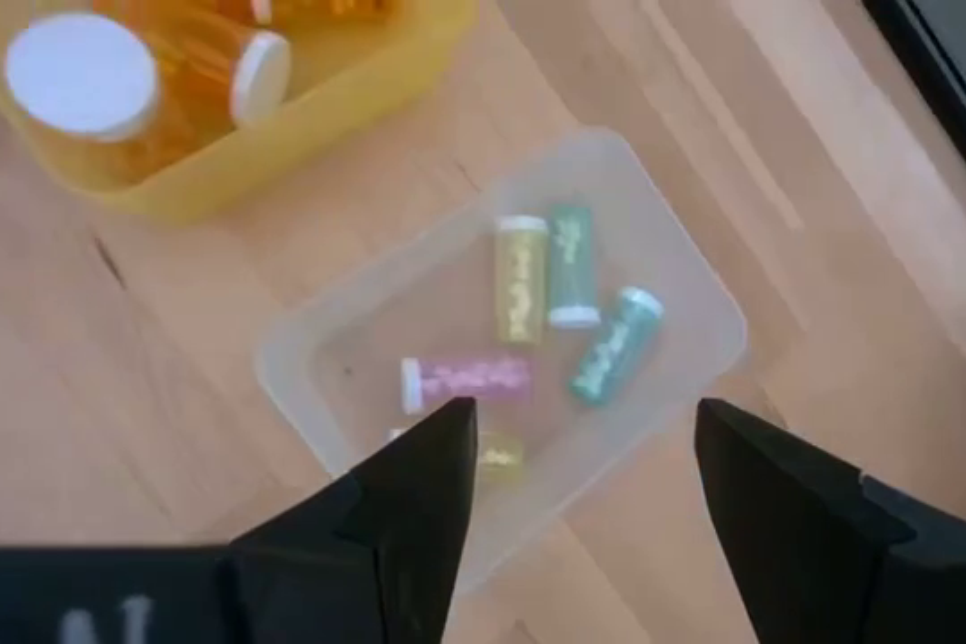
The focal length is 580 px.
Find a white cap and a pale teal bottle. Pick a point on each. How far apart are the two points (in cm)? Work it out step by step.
White cap: at (260, 88), depth: about 24.6 cm
Pale teal bottle: at (612, 358), depth: about 31.1 cm
Difference in the image plane: about 19.7 cm
Depth difference = 31.1 - 24.6 = 6.5 cm
Straight-line distance = sqrt(difference in the image plane^2 + depth difference^2) = sqrt(19.7^2 + 6.5^2) = 20.7 cm
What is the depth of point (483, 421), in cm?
29.8
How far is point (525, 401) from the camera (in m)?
0.30
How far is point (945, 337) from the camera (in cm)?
39.3
